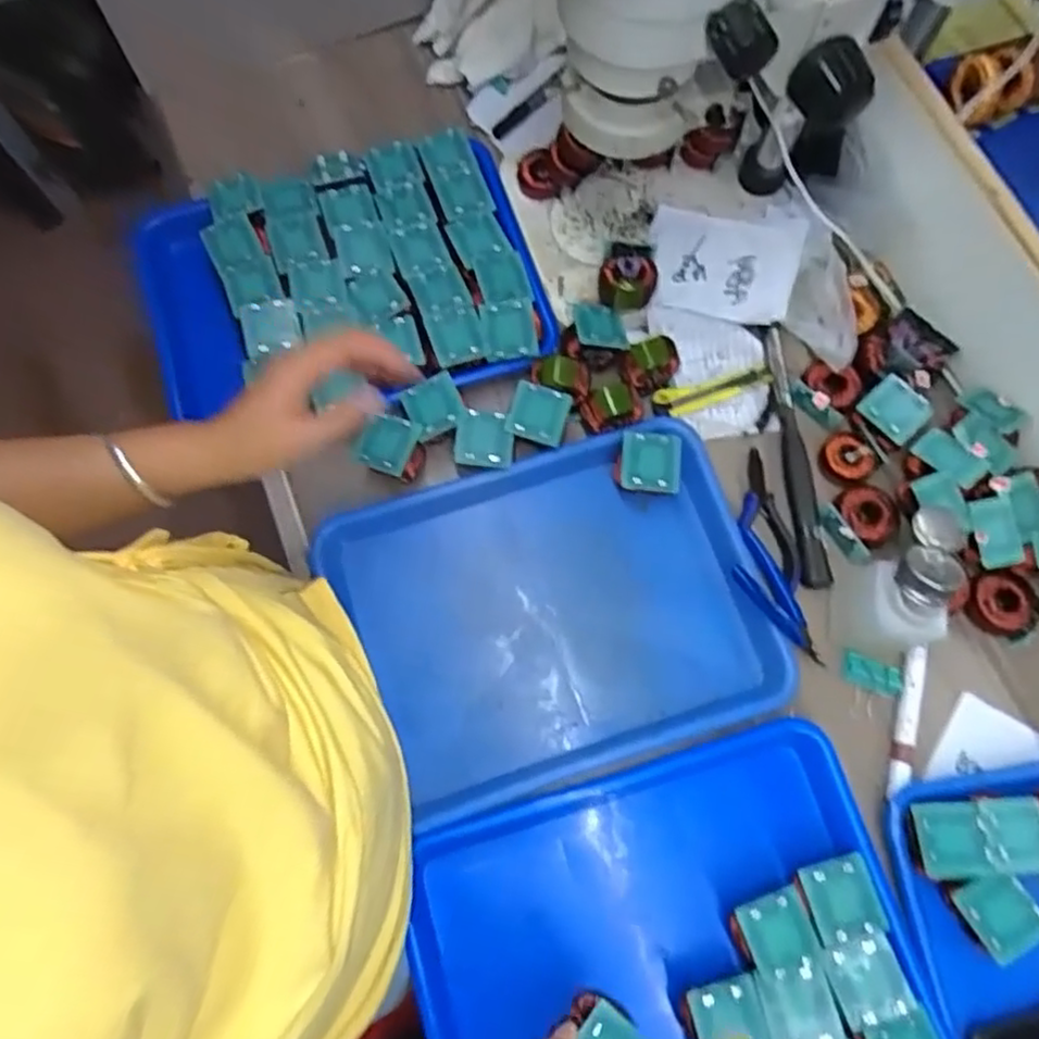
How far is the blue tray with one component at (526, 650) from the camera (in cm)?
57.3
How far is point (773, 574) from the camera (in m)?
0.57
